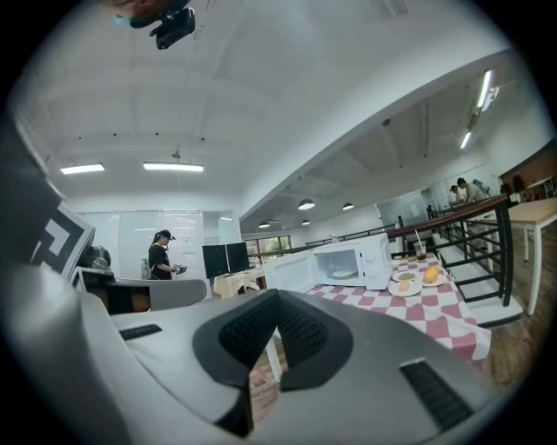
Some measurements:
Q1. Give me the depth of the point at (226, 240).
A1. 361.5 centimetres.

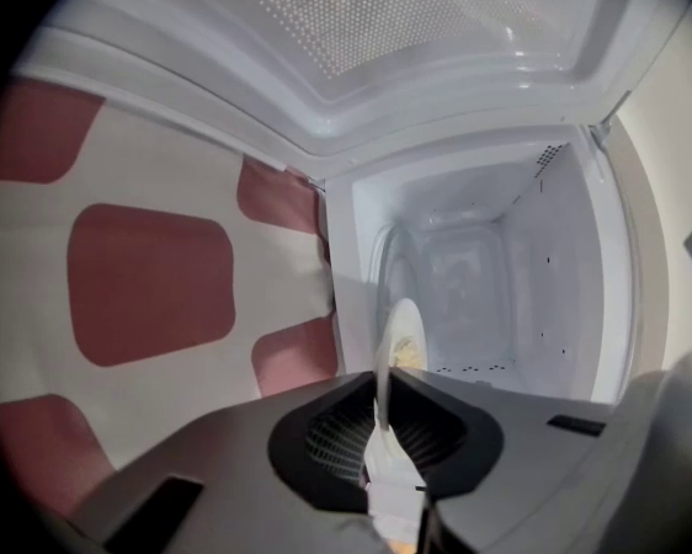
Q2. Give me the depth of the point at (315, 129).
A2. 8.9 centimetres.

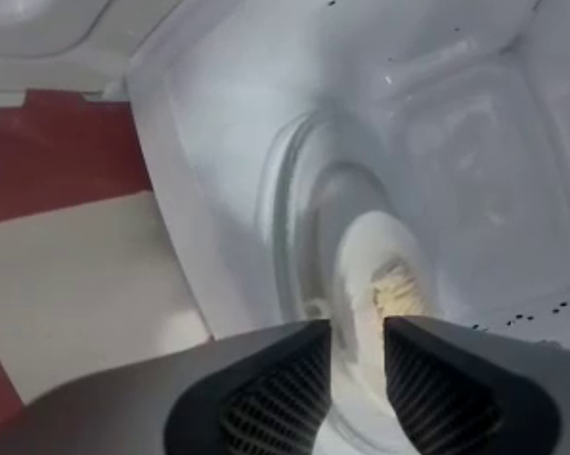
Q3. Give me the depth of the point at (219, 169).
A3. 11.0 centimetres.

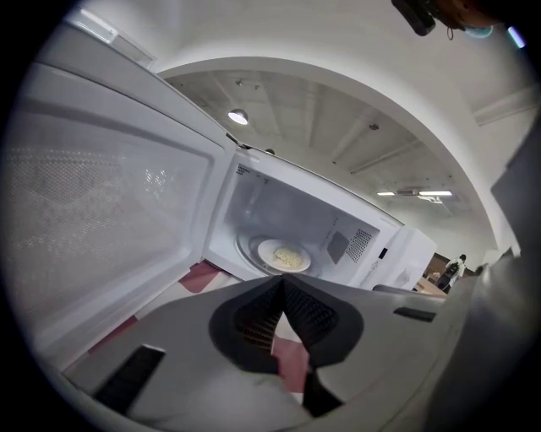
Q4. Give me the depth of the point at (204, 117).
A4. 10.1 centimetres.

